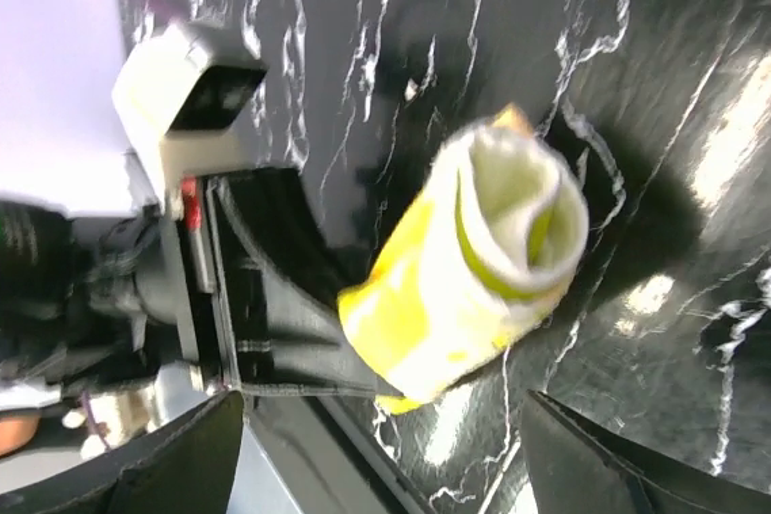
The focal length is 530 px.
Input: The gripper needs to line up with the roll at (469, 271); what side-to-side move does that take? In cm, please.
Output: right: 2.5
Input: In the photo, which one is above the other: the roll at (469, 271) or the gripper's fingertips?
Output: the roll at (469, 271)
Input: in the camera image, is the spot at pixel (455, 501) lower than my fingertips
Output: yes
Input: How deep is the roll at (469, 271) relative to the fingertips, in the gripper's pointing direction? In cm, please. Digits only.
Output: 2.4
